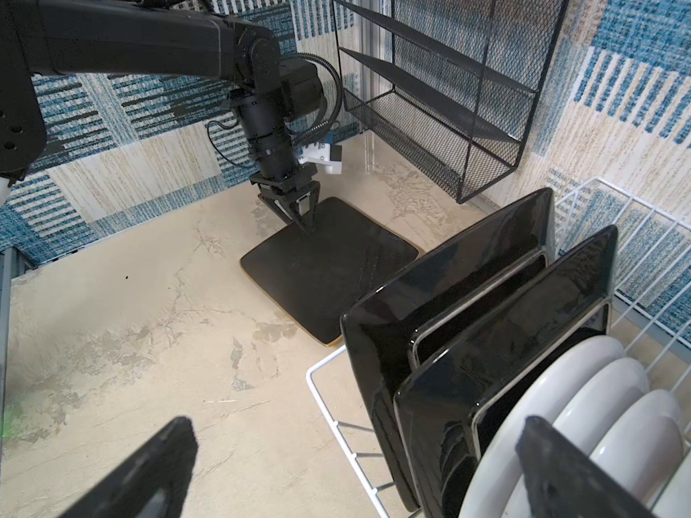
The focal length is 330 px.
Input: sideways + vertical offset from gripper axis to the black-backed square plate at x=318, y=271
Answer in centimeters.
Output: Left 6 cm, down 16 cm.
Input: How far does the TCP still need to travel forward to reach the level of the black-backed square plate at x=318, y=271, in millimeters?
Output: 375 mm.
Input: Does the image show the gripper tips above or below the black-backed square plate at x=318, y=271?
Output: Below.
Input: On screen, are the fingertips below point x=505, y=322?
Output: Yes.
